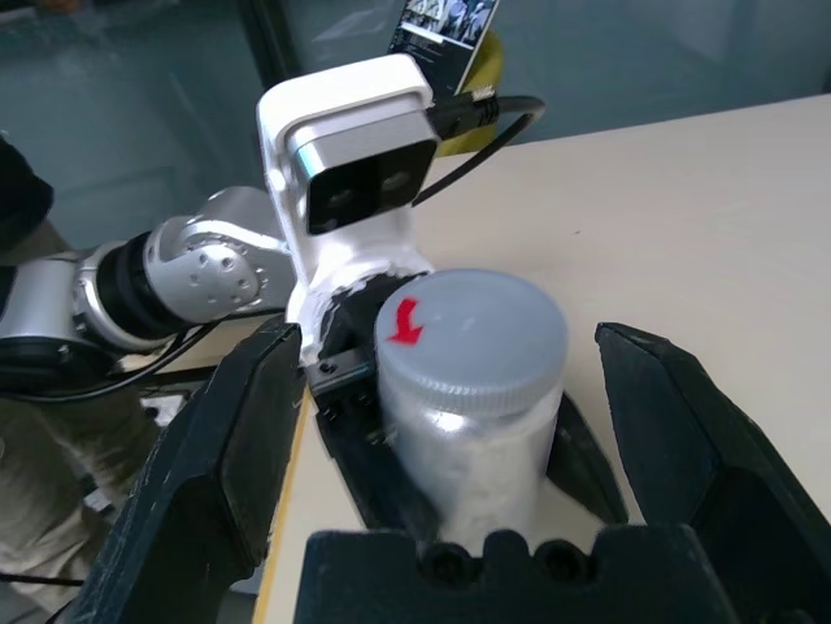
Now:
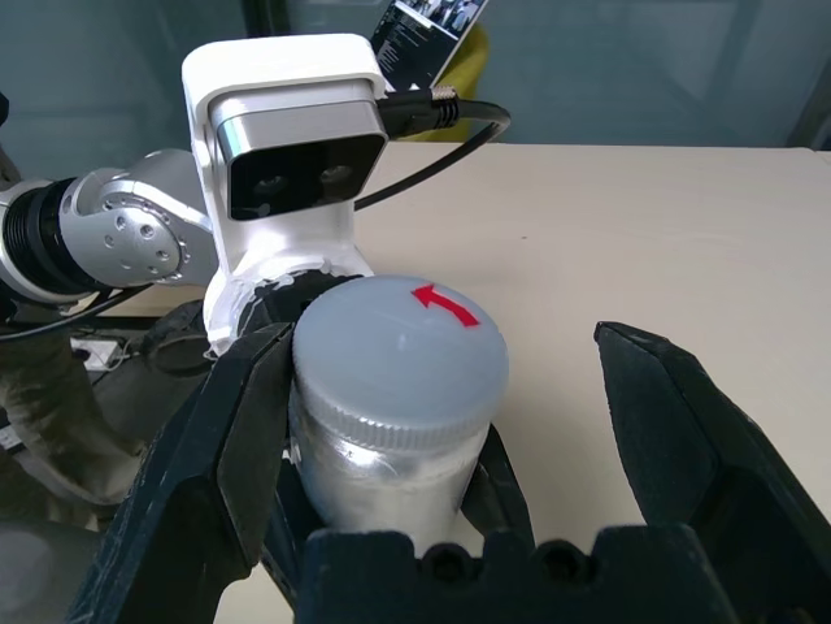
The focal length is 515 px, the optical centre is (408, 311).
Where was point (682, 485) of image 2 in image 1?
on the gripper
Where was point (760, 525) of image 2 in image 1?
on the gripper
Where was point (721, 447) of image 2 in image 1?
on the gripper
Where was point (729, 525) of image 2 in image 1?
on the gripper
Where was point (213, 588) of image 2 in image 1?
on the gripper
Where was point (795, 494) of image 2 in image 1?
on the gripper
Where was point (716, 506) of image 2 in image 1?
on the gripper
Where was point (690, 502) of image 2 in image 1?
on the gripper
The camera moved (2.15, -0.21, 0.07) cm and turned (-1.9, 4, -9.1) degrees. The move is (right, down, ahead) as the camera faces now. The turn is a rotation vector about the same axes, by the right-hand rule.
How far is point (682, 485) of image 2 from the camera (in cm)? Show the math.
In image 1: it moves with the camera, so can't triangulate
Estimated depth ≈ 8.4 cm
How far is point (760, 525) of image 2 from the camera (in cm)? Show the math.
In image 1: it moves with the camera, so can't triangulate
Estimated depth ≈ 7.1 cm
